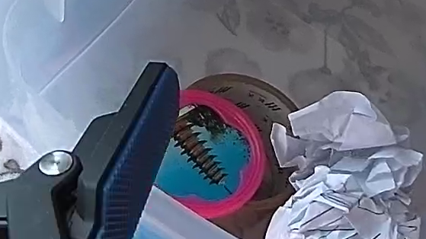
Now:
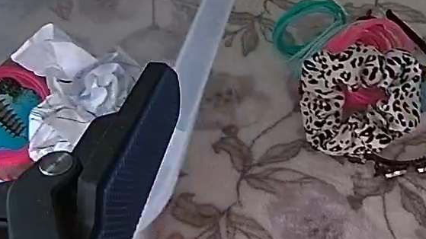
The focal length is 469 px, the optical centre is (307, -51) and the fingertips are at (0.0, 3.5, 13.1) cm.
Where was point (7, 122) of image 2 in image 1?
[202, 164]
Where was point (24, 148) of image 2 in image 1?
[221, 200]
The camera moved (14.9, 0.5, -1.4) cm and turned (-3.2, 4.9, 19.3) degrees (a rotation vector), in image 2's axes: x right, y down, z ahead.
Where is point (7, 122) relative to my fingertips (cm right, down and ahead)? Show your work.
Match in image 1: (202, 164)
Lens distortion: too large to triangulate
Depth ≈ 22.8 cm
Right of the camera ≈ -18.3 cm
Down from the camera ≈ 10.6 cm
Offset = (right, down, depth) - fingertips = (-18.3, 10.6, 22.8) - (0.0, 3.5, 13.1) = (-18.3, 7.1, 9.7) cm
Would the fingertips close on that exact spot? no
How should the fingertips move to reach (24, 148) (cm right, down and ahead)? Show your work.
Match in image 1: (221, 200)
Lens distortion: too large to triangulate
Depth ≈ 22.1 cm
Right of the camera ≈ -16.7 cm
Down from the camera ≈ 11.7 cm
Offset = (right, down, depth) - fingertips = (-16.7, 11.7, 22.1) - (0.0, 3.5, 13.1) = (-16.7, 8.2, 9.0) cm
Would the fingertips close on that exact spot? no
